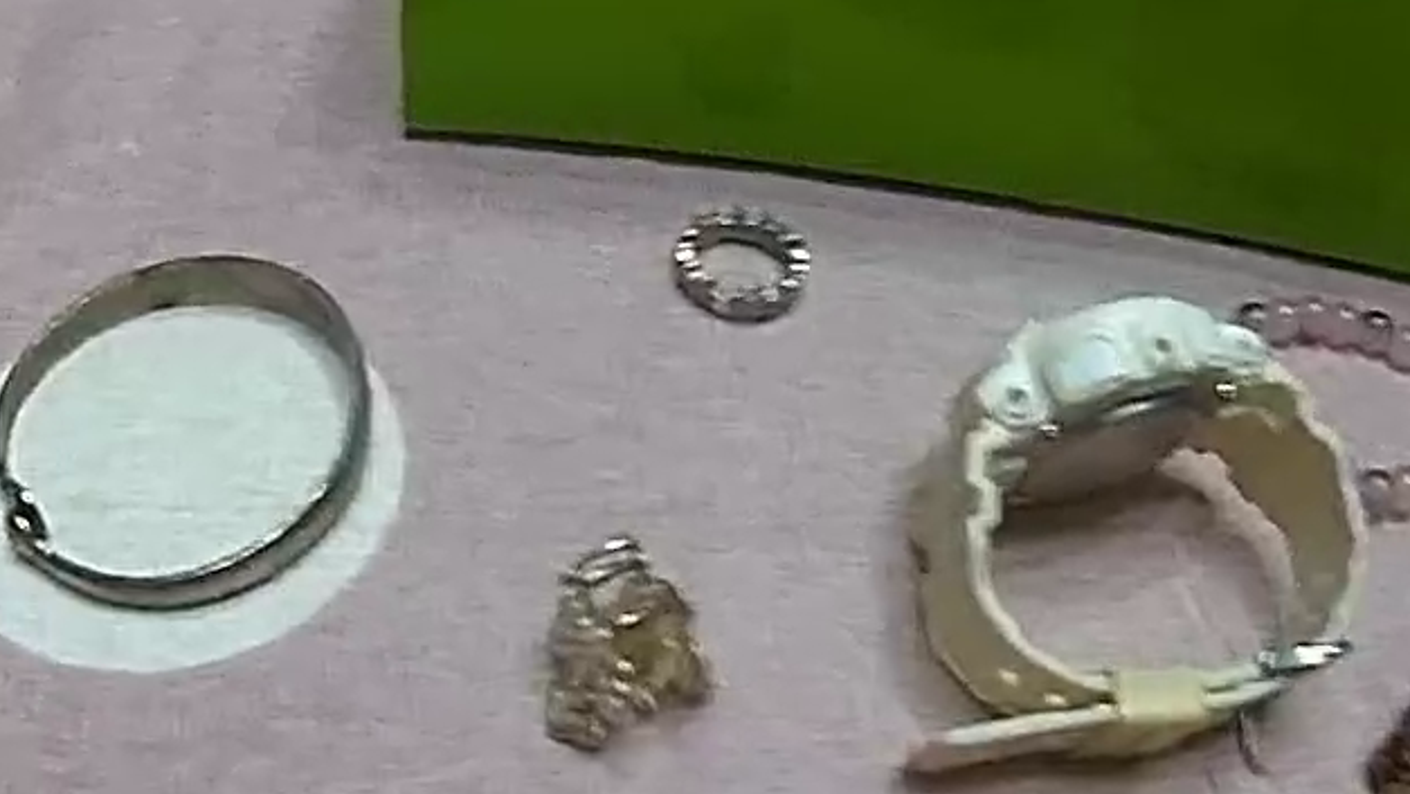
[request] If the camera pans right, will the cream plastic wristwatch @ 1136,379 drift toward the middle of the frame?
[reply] yes
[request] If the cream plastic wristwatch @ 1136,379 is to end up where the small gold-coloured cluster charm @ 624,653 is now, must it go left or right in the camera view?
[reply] left
